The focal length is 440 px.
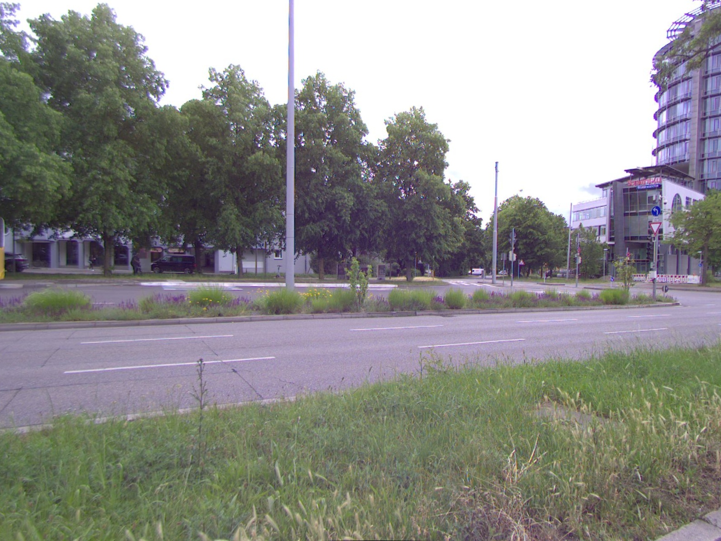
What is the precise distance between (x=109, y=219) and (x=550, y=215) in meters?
60.6

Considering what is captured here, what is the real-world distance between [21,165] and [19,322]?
12563mm

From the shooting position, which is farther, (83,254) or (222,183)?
(83,254)

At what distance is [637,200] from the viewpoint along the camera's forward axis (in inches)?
2814

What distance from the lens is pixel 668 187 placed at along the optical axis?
6480 centimetres

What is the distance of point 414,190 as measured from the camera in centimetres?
3588

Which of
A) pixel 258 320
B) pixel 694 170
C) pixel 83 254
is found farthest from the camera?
pixel 694 170

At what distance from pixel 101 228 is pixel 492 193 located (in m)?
33.1

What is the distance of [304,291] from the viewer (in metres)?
16.4

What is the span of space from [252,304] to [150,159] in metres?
17.5

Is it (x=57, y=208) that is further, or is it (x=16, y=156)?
(x=57, y=208)

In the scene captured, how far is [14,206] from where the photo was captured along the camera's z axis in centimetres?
2295

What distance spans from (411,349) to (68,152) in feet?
82.2

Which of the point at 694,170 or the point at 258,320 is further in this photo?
the point at 694,170

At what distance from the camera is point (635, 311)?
1771cm

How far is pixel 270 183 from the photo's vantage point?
3218 cm

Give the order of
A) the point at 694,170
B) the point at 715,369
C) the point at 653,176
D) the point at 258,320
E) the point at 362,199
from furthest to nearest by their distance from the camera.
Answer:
the point at 694,170 > the point at 653,176 > the point at 362,199 > the point at 258,320 > the point at 715,369

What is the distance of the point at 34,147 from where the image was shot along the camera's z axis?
67.4 feet

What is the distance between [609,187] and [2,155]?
7204 centimetres

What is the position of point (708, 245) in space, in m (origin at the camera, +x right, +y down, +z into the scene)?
(47.23, -3.22, 58.30)

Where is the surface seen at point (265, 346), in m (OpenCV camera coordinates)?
(-1.79, 1.39, 8.45)

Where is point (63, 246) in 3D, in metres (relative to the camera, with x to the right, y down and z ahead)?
(-32.87, -2.52, 50.75)

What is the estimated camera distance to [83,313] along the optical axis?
39.5 ft
